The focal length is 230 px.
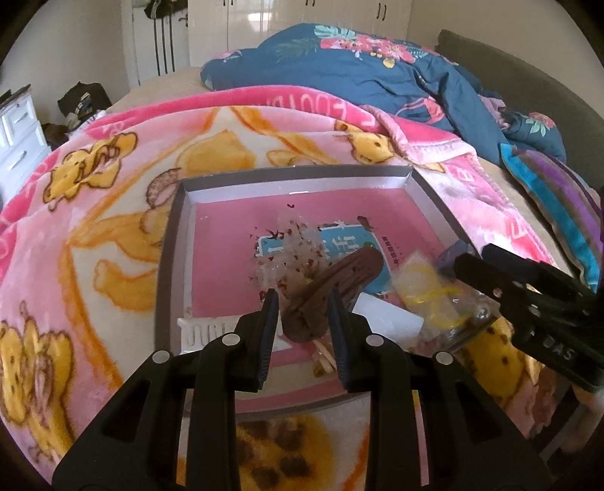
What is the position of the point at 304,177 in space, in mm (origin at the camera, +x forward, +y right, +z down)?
(266, 4, -74)

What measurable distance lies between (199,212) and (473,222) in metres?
0.371

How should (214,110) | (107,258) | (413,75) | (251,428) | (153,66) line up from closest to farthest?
(251,428) → (107,258) → (214,110) → (413,75) → (153,66)

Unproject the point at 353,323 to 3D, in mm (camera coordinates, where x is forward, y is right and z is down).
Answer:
(87, 20, 33)

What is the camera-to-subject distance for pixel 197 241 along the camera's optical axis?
0.220m

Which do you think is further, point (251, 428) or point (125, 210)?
point (125, 210)

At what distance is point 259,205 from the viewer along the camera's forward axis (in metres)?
0.259

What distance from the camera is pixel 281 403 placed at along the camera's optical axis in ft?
0.444

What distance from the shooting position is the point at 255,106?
1.228 ft

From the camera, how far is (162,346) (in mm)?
126

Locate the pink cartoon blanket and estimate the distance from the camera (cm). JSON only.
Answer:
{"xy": [113, 212], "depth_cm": 23.0}

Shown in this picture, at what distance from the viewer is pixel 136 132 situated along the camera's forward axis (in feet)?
1.107

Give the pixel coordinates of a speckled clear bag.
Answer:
(291, 249)

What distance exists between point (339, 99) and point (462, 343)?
0.429 m

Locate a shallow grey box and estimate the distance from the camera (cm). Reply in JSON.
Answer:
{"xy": [295, 176], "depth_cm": 26.2}

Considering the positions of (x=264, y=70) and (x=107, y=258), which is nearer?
(x=107, y=258)

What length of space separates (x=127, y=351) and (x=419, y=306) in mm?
255

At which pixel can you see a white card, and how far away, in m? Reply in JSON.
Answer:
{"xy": [389, 317], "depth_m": 0.170}

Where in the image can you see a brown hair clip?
(332, 283)

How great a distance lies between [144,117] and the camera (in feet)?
1.267

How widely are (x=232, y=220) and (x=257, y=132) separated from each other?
20.6 centimetres

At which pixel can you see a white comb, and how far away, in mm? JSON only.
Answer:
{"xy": [204, 332], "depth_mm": 129}

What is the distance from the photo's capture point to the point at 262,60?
427 millimetres
